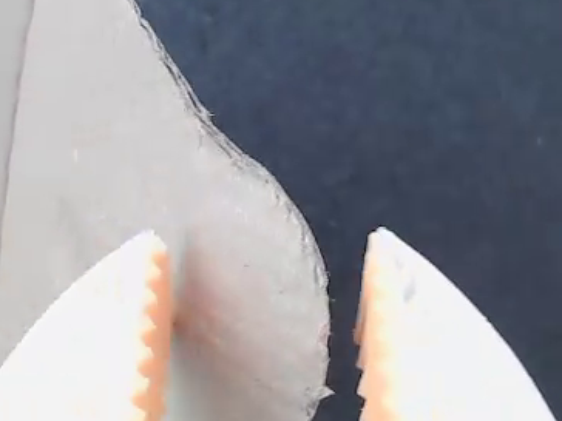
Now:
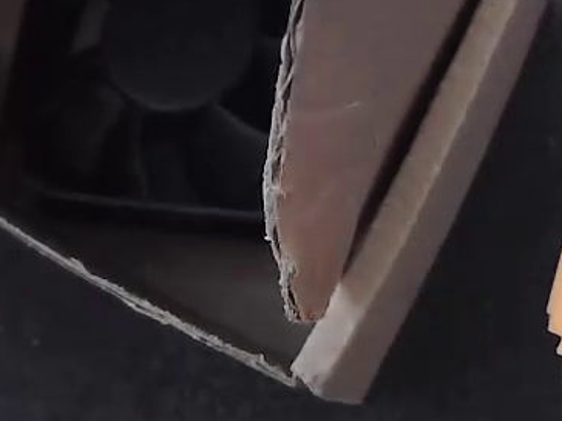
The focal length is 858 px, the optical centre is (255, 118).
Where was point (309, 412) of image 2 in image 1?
out of view
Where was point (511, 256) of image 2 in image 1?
out of view
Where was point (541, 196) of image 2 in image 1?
out of view
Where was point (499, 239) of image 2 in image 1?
out of view
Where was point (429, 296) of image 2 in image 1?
out of view
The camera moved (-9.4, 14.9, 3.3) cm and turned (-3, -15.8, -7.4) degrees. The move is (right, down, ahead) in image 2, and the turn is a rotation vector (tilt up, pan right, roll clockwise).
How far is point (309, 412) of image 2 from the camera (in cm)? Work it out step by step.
Match in image 1: out of view, so can't triangulate
Estimated depth: about 20.8 cm
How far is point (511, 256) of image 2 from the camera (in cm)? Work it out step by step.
Match in image 1: out of view, so can't triangulate
Estimated depth: about 21.1 cm
